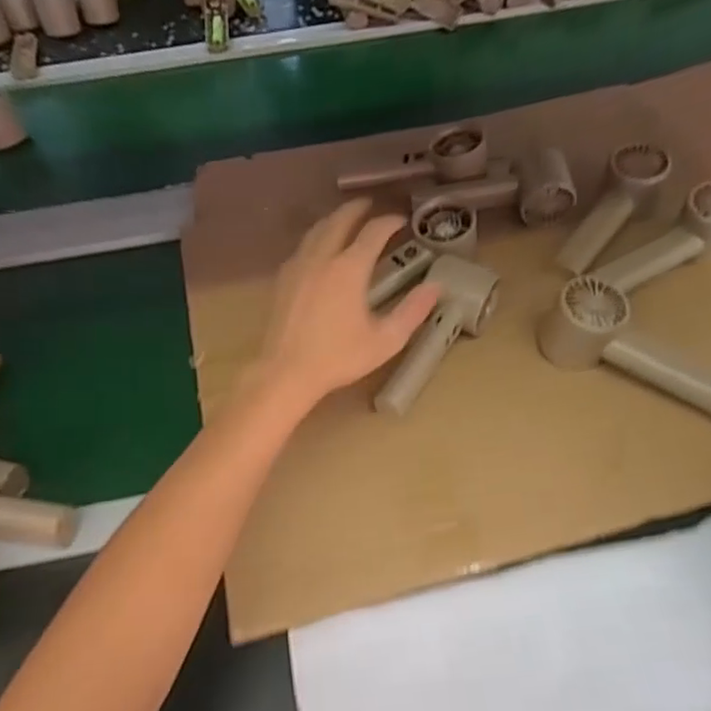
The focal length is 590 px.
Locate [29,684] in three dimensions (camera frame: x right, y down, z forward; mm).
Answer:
(-148, 149, 267)

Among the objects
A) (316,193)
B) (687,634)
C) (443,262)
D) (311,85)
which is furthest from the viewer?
(311,85)

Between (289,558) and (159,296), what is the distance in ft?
1.358

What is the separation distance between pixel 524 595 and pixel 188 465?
0.790ft

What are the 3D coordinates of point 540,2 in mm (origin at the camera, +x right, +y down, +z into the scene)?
(279, -534, 892)

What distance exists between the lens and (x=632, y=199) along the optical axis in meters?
0.558

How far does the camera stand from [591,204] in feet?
1.839

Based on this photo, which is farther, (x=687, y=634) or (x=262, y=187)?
(x=262, y=187)

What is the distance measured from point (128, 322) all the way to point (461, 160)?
16.77 inches

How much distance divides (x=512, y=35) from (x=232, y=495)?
969mm

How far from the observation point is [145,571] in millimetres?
293

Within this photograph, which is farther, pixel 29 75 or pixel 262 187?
pixel 29 75

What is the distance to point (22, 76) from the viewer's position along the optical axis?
2.839ft

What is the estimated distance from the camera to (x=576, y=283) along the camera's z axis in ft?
1.542

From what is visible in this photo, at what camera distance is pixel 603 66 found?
3.640 feet

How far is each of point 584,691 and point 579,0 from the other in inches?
36.79

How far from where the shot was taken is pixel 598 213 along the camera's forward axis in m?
0.553

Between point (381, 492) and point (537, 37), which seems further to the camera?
point (537, 37)

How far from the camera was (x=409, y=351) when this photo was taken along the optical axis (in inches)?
18.79

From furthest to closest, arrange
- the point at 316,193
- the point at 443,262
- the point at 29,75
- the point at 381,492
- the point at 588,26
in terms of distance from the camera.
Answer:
the point at 588,26 → the point at 29,75 → the point at 316,193 → the point at 443,262 → the point at 381,492

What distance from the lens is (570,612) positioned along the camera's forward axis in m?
0.390

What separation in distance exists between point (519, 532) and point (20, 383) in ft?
1.765

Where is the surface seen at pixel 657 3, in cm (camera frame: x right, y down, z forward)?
(52.8, -61.5, 103.2)
